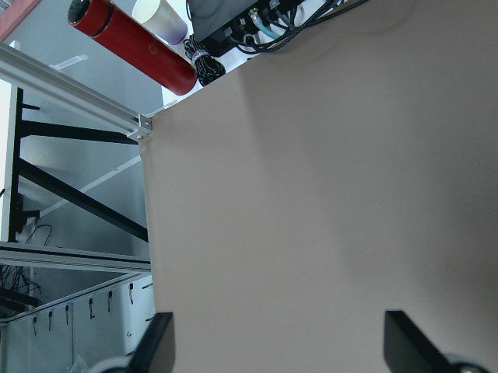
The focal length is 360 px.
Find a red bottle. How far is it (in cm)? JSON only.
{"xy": [97, 19], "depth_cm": 51.3}
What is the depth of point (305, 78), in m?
0.478
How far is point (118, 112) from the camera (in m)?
0.543
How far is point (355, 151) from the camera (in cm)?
42.0
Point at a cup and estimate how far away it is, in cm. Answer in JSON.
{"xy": [154, 15], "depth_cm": 66.2}
